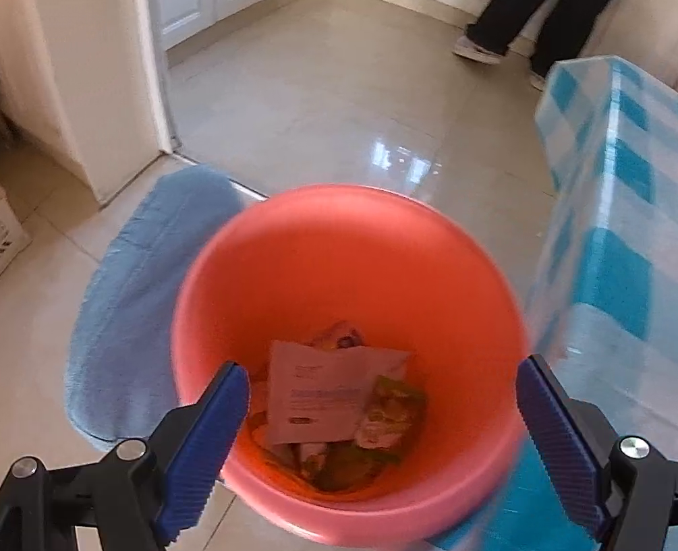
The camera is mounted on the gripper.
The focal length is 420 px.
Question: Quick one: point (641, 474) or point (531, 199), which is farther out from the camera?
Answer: point (531, 199)

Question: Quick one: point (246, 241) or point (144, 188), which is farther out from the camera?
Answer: point (144, 188)

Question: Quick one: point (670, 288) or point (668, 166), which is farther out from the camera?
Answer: point (668, 166)

